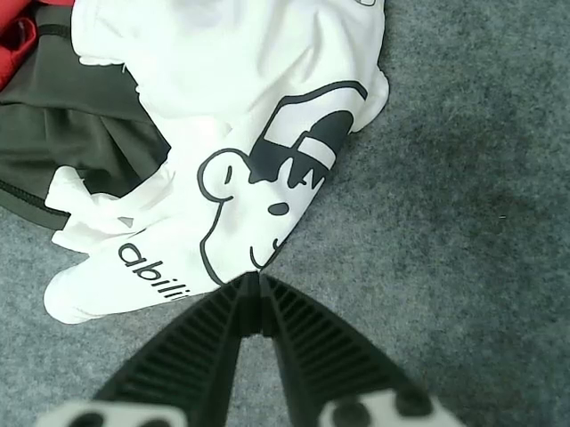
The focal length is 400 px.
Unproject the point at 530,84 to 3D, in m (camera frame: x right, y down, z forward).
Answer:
(0.147, -0.078, 0.240)

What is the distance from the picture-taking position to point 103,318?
269 millimetres

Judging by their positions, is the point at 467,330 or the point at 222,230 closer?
the point at 222,230

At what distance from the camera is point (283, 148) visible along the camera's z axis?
19.8cm

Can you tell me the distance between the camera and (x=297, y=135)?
0.199m

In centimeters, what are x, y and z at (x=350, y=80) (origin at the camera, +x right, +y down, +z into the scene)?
(3.3, -6.7, 20.0)

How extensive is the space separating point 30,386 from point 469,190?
1.039 feet

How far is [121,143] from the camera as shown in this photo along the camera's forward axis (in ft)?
0.740

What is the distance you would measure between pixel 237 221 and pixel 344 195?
0.080 m

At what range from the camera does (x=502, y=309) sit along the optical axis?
246 millimetres

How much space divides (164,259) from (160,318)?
7.6cm

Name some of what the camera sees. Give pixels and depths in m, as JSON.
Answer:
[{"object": "dark grey shirt", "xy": [62, 143], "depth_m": 0.229}]

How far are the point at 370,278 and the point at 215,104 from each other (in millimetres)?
144

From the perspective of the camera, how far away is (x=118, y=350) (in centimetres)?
26.9

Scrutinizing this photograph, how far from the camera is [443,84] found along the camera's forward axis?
0.245 metres

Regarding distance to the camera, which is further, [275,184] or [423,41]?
[423,41]

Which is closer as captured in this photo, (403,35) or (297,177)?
(297,177)

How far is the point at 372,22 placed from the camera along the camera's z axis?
0.209m
